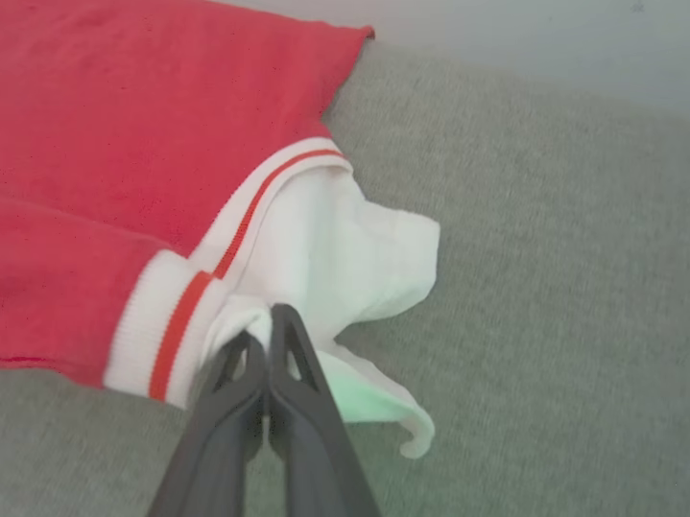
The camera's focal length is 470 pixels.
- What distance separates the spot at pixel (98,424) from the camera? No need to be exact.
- 15 cm
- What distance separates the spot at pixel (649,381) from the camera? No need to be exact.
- 19 cm
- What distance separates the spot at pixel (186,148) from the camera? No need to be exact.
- 20 cm
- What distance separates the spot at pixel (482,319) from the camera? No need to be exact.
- 19 cm
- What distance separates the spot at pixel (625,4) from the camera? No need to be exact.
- 37 cm
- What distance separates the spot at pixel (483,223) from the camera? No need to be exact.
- 21 cm
